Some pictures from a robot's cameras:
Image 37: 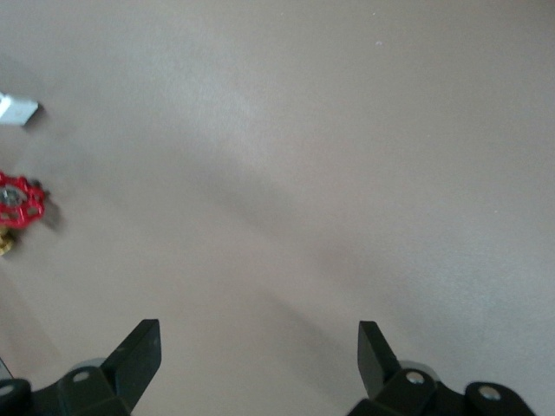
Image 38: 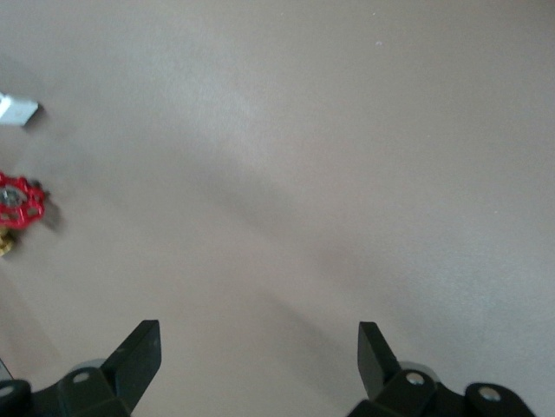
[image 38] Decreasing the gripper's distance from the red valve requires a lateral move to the left.
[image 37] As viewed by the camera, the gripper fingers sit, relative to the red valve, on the right.
